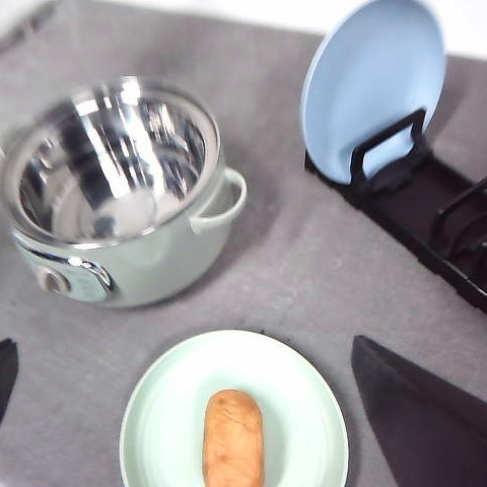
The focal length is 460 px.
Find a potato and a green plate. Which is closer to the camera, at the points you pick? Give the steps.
Potato: at (233, 438), depth ~ 37.8 cm
Green plate: at (166, 406), depth ~ 44.7 cm
Comparison: 37.8 < 44.7
Closer to the camera: potato
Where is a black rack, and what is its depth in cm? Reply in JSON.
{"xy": [420, 208], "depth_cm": 53.2}
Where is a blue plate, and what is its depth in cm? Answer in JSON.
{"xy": [371, 86], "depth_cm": 53.0}
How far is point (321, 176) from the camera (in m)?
0.587
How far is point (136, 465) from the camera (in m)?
0.418
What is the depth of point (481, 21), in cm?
64.7
